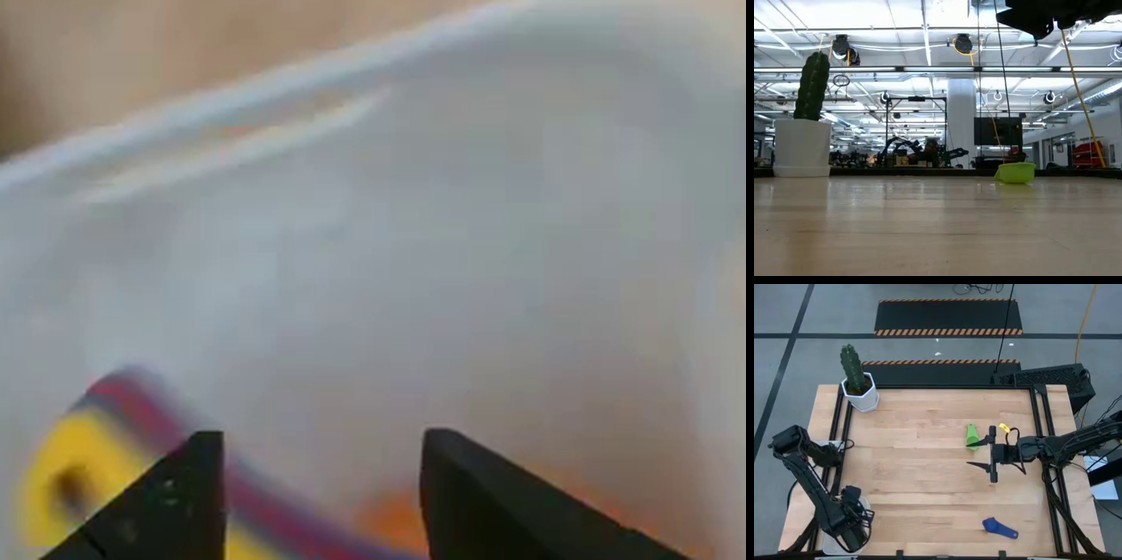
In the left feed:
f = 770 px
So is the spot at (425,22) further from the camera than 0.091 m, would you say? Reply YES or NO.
YES
